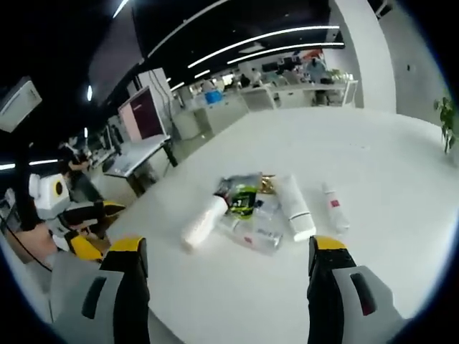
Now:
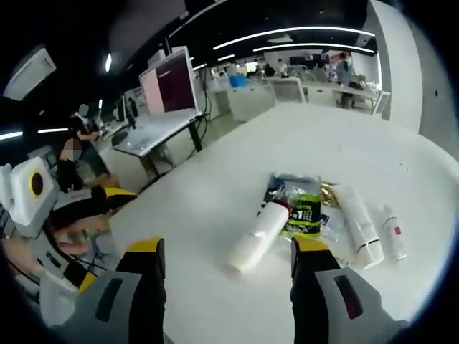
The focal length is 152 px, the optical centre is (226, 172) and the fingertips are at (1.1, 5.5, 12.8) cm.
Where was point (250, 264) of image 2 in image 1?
[199, 241]
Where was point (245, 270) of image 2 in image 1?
[196, 245]
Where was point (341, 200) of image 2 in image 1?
[276, 187]
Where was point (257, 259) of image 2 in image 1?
[204, 237]
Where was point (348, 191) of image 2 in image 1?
[285, 179]
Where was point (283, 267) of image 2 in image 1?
[226, 242]
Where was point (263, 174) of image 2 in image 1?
[216, 178]
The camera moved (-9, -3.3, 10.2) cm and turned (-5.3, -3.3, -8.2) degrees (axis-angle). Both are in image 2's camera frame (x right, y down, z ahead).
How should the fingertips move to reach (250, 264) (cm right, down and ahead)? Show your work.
Match in image 1: (199, 241)
Lens distortion: too large to triangulate
Depth ≈ 17.2 cm
Right of the camera ≈ 3.1 cm
Down from the camera ≈ 12.2 cm
From the fingertips = (right, down, depth) - fingertips = (3.1, 12.2, 17.2) - (1.1, 5.5, 12.8) = (2.0, 6.7, 4.4) cm
Would the fingertips close on that exact spot? no
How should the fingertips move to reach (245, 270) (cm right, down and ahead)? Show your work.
Match in image 1: (196, 245)
Lens distortion: too large to triangulate
Depth ≈ 16.8 cm
Right of the camera ≈ 2.4 cm
Down from the camera ≈ 12.8 cm
From the fingertips = (right, down, depth) - fingertips = (2.4, 12.8, 16.8) - (1.1, 5.5, 12.8) = (1.3, 7.3, 4.0) cm
Would the fingertips close on that exact spot? no
